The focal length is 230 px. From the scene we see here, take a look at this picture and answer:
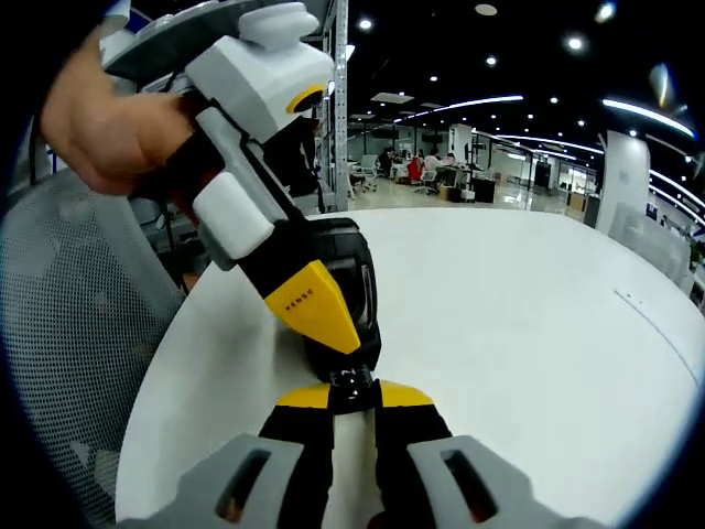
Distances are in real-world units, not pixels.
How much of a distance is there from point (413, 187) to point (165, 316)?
17.295 feet

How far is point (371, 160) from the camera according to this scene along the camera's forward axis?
4.554m

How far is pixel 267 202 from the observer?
3.11 inches

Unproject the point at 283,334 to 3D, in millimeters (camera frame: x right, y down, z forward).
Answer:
(-56, 47, 168)

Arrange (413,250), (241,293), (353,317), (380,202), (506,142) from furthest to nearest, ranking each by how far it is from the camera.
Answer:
(506,142)
(380,202)
(413,250)
(241,293)
(353,317)

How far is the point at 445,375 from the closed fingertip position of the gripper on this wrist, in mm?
52

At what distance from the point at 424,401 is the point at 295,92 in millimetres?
158

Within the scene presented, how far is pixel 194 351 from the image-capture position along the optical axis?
0.474 ft

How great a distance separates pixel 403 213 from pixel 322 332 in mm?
429

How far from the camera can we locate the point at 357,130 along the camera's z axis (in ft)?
16.779

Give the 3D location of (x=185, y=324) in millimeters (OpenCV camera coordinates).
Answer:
(-160, 49, 171)

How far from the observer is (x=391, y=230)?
37.3 centimetres

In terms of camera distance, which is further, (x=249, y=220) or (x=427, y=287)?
(x=427, y=287)

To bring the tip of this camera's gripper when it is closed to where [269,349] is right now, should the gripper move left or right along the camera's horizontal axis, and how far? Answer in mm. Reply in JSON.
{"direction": "left", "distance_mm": 67}

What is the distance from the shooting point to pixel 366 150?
17.314ft

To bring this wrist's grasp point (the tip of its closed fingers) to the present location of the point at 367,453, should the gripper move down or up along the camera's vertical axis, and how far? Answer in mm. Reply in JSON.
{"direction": "down", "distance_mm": 27}

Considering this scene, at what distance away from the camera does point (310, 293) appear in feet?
0.291

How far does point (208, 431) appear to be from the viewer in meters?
0.090

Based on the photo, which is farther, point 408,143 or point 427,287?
point 408,143

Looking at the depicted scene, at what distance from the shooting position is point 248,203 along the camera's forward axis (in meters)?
0.071

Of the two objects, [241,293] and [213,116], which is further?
[241,293]

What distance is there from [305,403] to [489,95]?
228.14 inches

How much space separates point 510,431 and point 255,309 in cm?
21.7

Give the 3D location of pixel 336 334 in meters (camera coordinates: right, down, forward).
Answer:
(-0.009, 0.027, 0.098)

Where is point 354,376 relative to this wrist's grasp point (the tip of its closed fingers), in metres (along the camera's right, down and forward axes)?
(-0.005, -0.005, -0.007)

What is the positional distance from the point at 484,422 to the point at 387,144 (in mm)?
6155

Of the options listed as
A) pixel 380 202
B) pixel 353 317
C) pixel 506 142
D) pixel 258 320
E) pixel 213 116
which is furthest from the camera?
pixel 506 142
